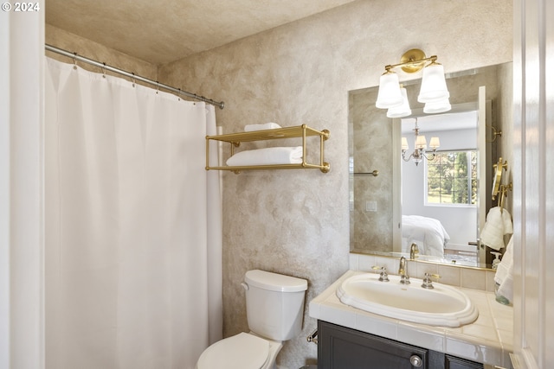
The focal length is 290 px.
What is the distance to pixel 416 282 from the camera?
1.46 meters

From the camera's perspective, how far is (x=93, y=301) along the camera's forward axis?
153 centimetres

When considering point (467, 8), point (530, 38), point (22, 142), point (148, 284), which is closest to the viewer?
point (22, 142)

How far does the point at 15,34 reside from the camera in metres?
0.33

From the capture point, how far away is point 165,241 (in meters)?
1.85

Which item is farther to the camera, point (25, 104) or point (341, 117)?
point (341, 117)

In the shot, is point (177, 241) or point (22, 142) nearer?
point (22, 142)

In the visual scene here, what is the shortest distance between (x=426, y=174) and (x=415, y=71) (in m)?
0.55

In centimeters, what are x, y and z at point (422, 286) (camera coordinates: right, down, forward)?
(70, 49, 140)

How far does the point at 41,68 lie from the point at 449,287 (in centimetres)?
162

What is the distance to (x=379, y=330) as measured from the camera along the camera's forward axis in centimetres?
113

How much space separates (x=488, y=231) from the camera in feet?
4.57

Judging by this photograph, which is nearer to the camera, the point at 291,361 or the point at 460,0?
the point at 460,0

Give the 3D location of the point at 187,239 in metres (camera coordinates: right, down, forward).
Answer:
(-0.61, 0.38, 1.98)

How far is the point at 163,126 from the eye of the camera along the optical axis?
6.04 ft

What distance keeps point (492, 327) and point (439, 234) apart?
0.54 meters

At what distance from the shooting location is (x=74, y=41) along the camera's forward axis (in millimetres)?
2053

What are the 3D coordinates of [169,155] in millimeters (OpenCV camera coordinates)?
(-689, -183, 1869)

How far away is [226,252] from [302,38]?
5.22 feet

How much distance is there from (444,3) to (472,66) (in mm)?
350

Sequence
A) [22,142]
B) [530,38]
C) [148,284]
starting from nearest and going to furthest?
1. [22,142]
2. [530,38]
3. [148,284]

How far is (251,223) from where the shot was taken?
2.09 m

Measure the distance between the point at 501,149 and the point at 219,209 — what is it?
1718 mm
